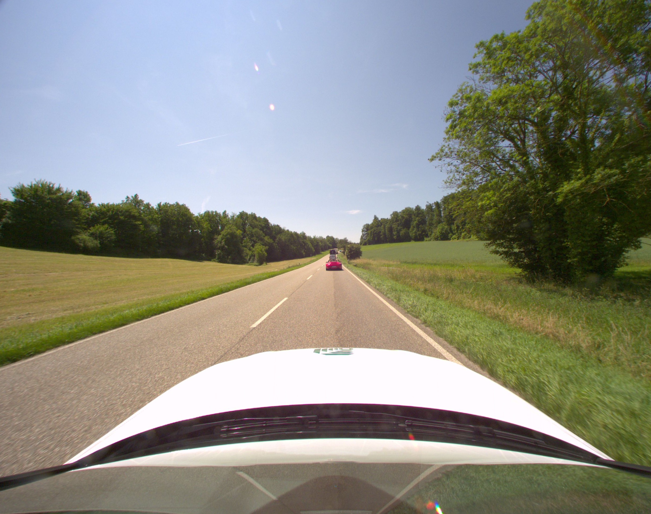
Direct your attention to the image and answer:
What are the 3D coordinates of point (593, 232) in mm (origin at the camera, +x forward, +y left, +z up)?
(15677, -16932, 1473)

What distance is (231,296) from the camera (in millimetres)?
11059

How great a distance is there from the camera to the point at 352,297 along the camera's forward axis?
927cm

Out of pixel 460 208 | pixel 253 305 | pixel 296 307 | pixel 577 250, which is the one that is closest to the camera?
pixel 296 307

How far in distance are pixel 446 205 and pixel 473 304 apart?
18.2m

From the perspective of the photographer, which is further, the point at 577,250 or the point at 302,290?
the point at 577,250

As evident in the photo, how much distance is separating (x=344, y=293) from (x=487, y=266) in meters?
29.2

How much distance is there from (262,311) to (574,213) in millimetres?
20556

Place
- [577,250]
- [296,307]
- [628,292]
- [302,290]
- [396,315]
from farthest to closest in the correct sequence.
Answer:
1. [577,250]
2. [628,292]
3. [302,290]
4. [296,307]
5. [396,315]

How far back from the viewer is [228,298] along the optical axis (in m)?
10.4

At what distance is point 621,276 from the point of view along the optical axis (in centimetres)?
1930

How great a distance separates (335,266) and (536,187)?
18290 mm

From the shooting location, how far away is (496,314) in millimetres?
8002

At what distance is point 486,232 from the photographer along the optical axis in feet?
75.5

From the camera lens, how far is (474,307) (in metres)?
10.2

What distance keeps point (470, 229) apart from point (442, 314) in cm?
1944

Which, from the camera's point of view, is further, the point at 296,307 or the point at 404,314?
the point at 296,307

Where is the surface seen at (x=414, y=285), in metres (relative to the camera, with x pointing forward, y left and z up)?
(15.62, -5.42, -1.93)

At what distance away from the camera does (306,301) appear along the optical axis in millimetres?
8730

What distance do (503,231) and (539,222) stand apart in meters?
2.57

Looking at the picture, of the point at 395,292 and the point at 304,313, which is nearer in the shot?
the point at 304,313

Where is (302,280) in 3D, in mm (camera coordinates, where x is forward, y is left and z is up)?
(16811, 1917, -1734)

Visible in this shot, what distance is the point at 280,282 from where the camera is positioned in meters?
16.9
